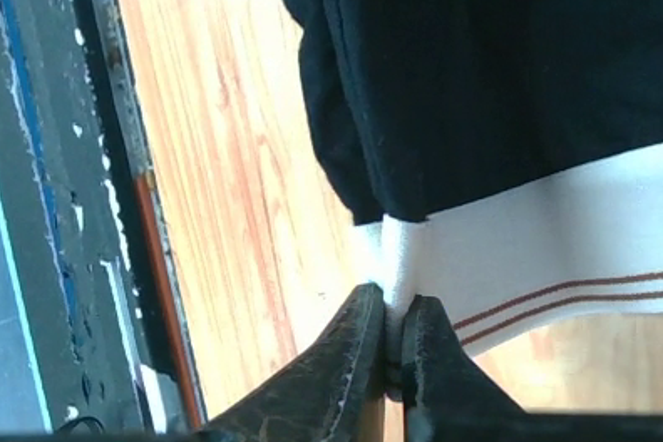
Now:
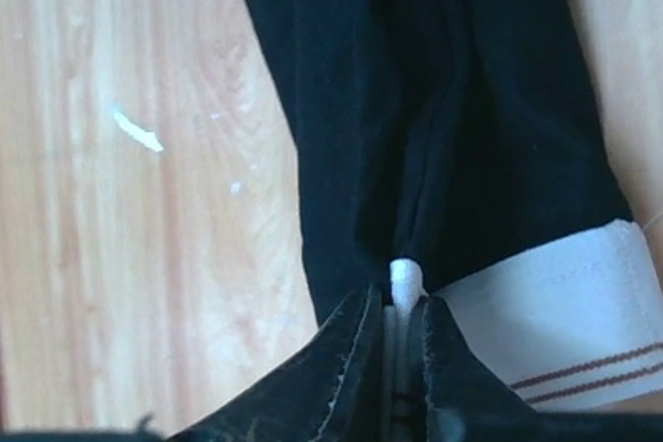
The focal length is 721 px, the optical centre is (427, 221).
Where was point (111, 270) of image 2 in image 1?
[279, 89]
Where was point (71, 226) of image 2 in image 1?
[228, 59]
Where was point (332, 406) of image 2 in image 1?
on the gripper
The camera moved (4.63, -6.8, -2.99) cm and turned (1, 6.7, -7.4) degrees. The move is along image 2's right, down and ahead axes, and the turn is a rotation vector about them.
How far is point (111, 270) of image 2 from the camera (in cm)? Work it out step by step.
In image 1: (279, 89)
Lens distortion: small
Corrected for the turn = (279, 89) rotated by (-1, -6.7, 7.4) degrees = (208, 74)
Disparity in y = 74 - 270 = -196 px
Pixels from centre = 74 - 221 = -147 px
Depth = (focal length * move down - pixels from centre * move ahead) / disparity = (721 * (-6.8) - (-147) * (-2.99)) / (-196) = (-4902.8 - 439.53) / (-196) = -5342.33 / (-196) = 27.3 cm
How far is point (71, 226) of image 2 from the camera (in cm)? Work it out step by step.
In image 1: (228, 59)
Lens distortion: small
Corrected for the turn = (228, 59) rotated by (-1, -6.7, 7.4) degrees = (158, 36)
Disparity in y = 36 - 226 = -190 px
Pixels from centre = 36 - 221 = -185 px
Depth = (focal length * move down - pixels from centre * move ahead) / disparity = (721 * (-6.8) - (-185) * (-2.99)) / (-190) = (-4902.8 - 553.15) / (-190) = -5455.95 / (-190) = 28.7 cm
